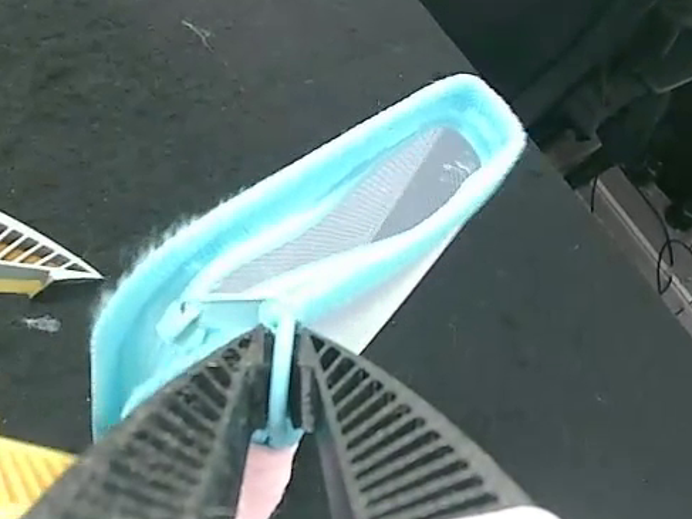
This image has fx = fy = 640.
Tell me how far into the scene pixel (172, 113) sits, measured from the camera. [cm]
37.5 cm.
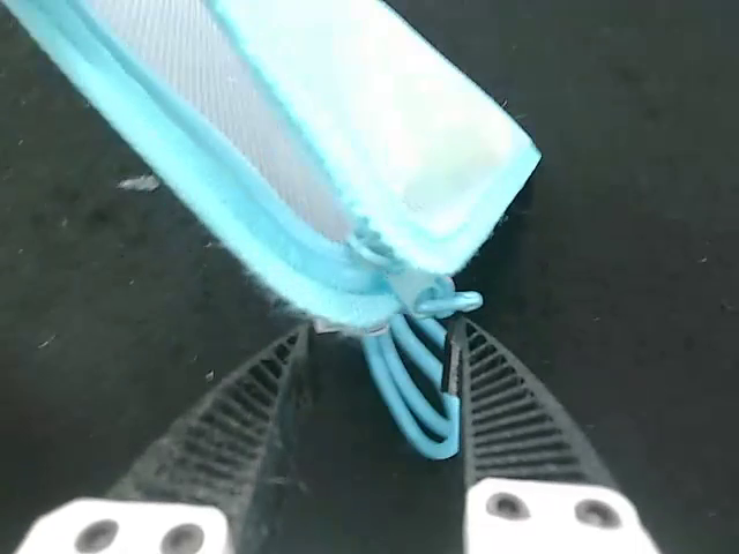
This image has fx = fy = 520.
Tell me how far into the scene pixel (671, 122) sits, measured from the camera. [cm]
29.4 cm.
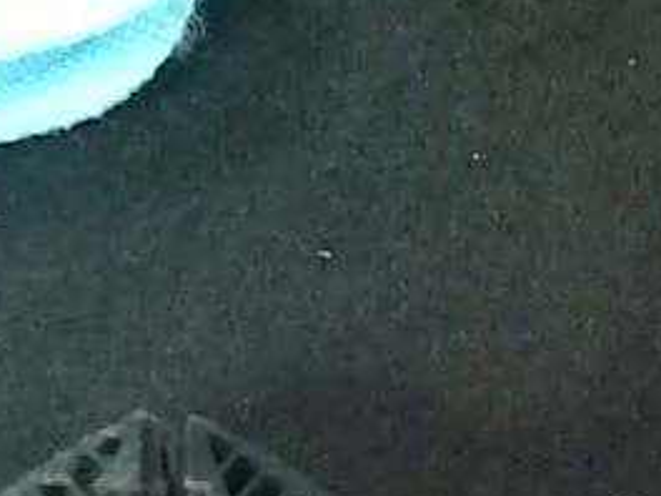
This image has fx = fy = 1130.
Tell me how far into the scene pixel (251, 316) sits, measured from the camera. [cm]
14.0 cm.
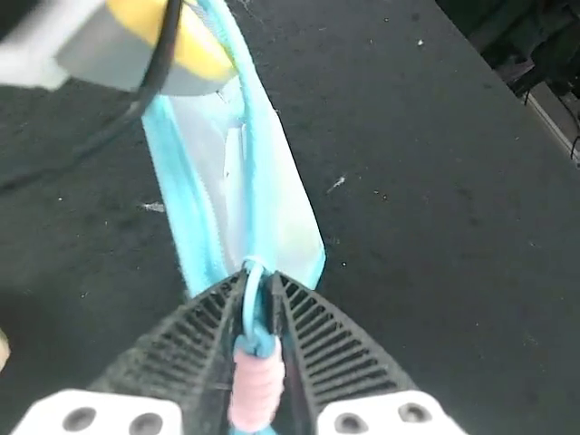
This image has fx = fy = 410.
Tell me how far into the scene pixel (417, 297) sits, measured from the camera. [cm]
32.5 cm.
